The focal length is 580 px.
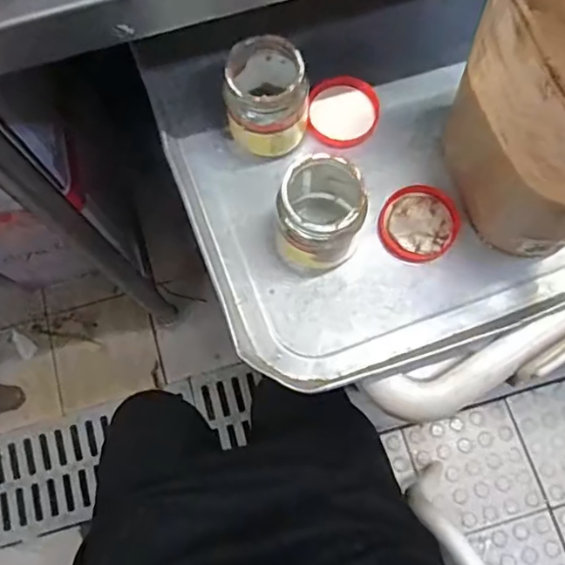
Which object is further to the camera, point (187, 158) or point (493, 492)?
point (493, 492)

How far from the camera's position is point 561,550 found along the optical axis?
1.00m

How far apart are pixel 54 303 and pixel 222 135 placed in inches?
29.87

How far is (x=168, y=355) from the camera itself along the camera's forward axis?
1122 mm

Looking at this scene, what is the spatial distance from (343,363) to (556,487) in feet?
2.54

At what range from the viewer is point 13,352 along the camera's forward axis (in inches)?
44.71

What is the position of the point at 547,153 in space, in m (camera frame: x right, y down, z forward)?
(0.157, -0.077, 0.343)

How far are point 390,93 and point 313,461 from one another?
0.36m

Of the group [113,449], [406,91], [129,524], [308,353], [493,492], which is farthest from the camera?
[493,492]

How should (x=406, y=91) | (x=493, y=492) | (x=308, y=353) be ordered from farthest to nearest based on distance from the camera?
(x=493, y=492)
(x=406, y=91)
(x=308, y=353)

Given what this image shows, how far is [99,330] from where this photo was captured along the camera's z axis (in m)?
1.14

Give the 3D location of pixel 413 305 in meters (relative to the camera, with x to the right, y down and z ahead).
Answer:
(0.108, 0.019, 0.475)

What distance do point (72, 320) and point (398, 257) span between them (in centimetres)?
83.3

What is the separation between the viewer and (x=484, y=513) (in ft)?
3.34

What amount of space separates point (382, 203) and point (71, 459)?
0.86 m

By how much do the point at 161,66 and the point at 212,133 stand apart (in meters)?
0.08

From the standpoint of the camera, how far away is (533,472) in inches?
40.85

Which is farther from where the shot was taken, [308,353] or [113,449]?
[113,449]

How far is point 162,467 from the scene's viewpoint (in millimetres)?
622

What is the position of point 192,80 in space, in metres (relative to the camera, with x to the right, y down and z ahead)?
(-0.082, -0.185, 0.529)

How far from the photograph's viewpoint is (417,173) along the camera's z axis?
502mm

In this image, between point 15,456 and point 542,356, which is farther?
point 15,456

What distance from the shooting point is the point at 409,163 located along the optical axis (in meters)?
0.50
